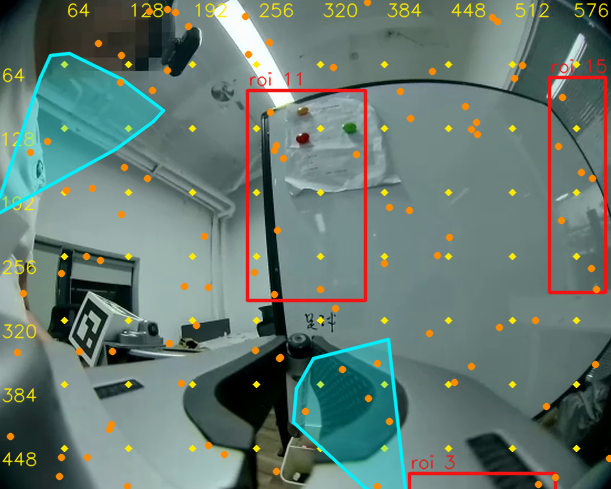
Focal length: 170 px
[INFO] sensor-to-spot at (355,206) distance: 27.7 cm
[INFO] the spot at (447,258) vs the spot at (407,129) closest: the spot at (447,258)
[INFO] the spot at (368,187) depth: 27.9 cm
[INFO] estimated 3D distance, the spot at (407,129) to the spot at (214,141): 286.0 cm
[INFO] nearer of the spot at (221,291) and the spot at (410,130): the spot at (410,130)
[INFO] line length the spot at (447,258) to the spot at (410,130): 27.1 cm
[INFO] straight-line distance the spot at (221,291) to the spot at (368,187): 279.0 cm
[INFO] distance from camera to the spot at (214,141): 221.4 cm
